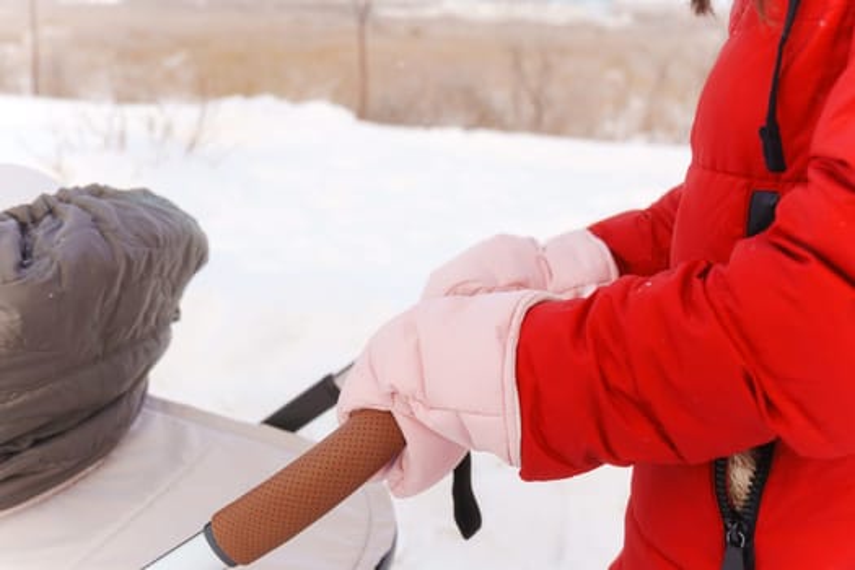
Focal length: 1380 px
| the pink mitten at (445, 383) physical width | 14 centimetres |
| the pink mitten at (445, 383) z-depth | 112 centimetres |
| Euclidean distance the pink mitten at (445, 383) to the quilted red sleeve at (642, 235) | 43 centimetres |
